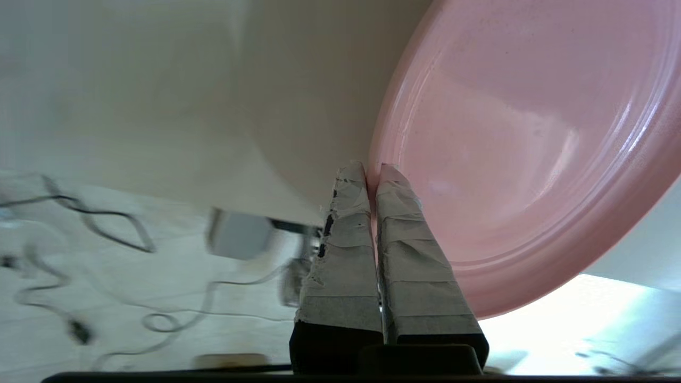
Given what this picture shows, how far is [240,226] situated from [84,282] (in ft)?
2.84

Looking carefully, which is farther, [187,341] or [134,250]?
[187,341]

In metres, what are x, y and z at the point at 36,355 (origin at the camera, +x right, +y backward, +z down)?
(-1.446, -1.624, 0.748)

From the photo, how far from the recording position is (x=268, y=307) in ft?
5.41

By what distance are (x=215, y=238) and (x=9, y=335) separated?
1285mm

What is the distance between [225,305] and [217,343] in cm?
32.5

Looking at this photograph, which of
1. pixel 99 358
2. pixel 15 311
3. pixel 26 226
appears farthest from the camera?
pixel 99 358

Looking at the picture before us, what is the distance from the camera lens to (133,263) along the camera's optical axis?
137.4 centimetres

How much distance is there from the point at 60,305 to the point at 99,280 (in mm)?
244

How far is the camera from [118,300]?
58.55 inches

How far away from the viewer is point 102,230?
4.141 feet

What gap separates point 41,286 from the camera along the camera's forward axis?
1379mm

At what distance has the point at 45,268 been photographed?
1.32 meters

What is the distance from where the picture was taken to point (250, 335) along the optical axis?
1.76 m

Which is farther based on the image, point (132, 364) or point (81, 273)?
point (132, 364)

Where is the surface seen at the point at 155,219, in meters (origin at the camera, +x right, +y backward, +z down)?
(-0.687, -1.266, 0.085)

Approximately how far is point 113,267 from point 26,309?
0.46 m

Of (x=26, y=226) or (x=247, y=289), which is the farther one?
(x=247, y=289)

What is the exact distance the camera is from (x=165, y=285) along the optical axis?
1470 mm

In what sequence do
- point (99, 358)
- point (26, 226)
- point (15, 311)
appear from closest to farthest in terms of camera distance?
point (26, 226) → point (15, 311) → point (99, 358)

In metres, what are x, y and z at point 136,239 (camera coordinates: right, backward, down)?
(-0.782, -1.305, 0.160)

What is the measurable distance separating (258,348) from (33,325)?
996mm

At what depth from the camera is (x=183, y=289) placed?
1497mm
